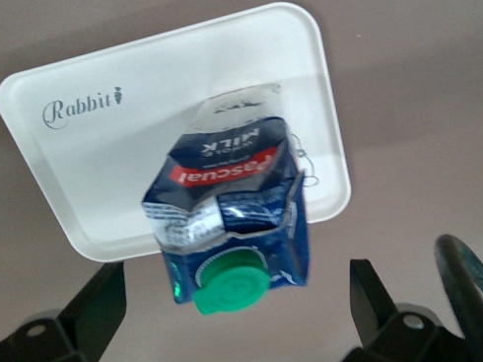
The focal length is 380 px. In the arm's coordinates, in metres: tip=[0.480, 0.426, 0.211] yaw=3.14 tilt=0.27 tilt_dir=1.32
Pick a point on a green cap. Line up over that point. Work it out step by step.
Green cap: at (229, 286)
Going straight down, the gripper lands at: (237, 266)
Gap right in the picture ≈ -0.004 m
Gap up in the picture ≈ -0.007 m
Picture right, in the arm's axes = (cos(yaw), sin(yaw)) = (cos(3.14), sin(3.14)) = (-1.000, 0.002)
Picture up, in the arm's axes = (-sin(yaw), cos(yaw)) = (-0.002, -1.000)
Move = gap right · picture right + gap up · picture up = -0.004 · (-1.000, 0.002) + (-0.007) · (-0.002, -1.000) = (0.004, 0.007) m
Goal = tip + move = (0.480, 0.426) + (0.004, 0.007) = (0.484, 0.433) m
Distance to move = √(0.004² + 0.007²) = 0.008 m
Lined up to begin with (within 0.02 m)? 0.008 < 0.02, so yes
